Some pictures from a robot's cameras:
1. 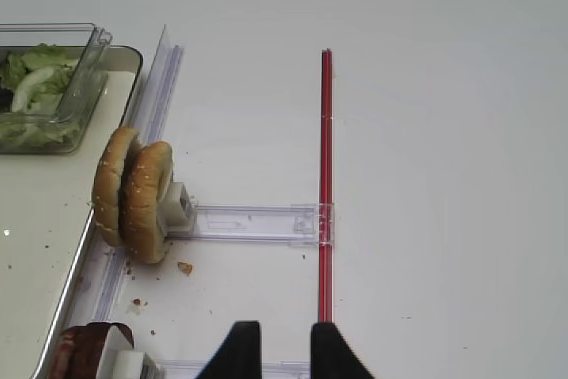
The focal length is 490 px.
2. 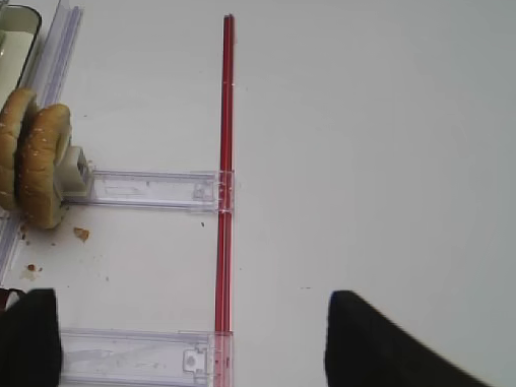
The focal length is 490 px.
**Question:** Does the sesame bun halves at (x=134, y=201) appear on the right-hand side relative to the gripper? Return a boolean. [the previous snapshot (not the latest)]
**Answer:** False

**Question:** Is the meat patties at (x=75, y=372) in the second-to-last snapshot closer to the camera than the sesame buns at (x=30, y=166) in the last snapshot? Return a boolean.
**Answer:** True

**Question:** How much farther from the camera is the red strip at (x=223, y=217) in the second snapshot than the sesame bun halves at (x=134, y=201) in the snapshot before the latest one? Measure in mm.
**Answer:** 60

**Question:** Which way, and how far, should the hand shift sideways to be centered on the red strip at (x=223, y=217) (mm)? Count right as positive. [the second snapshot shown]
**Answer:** 25

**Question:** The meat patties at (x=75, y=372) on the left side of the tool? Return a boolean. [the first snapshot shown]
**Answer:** True

